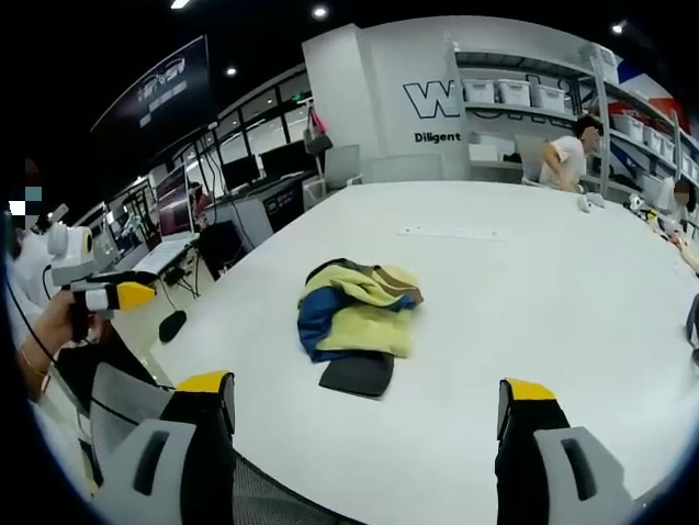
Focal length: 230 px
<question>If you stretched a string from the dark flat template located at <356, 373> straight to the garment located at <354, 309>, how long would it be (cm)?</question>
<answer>10.3</answer>
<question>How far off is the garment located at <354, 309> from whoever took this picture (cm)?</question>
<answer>34.6</answer>
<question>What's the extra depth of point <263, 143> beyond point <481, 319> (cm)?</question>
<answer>329.7</answer>
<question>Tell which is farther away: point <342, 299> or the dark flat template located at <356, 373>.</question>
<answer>point <342, 299></answer>
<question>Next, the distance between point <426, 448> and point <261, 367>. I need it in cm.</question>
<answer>25.7</answer>
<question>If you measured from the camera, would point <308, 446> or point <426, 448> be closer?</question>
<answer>point <426, 448></answer>
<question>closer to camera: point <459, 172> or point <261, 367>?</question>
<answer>point <261, 367></answer>
